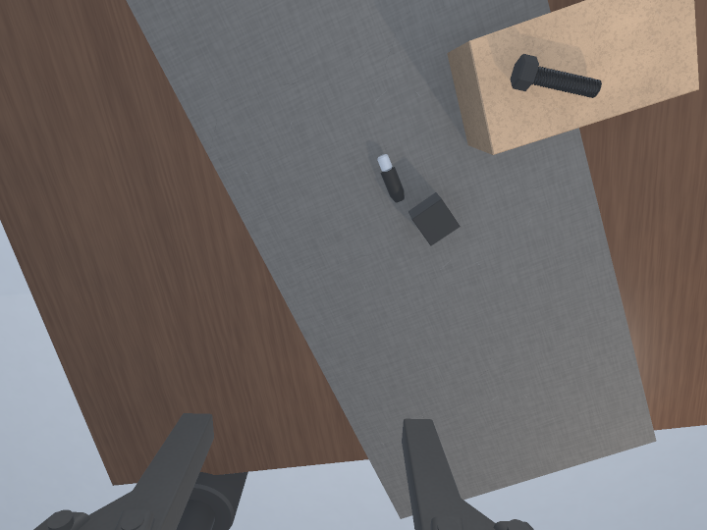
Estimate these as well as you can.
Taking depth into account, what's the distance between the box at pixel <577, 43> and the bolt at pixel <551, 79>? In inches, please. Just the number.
1.3

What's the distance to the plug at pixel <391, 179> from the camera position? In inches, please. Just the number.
15.4

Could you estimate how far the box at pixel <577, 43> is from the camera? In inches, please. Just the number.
11.6

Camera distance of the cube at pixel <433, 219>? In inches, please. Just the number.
15.2

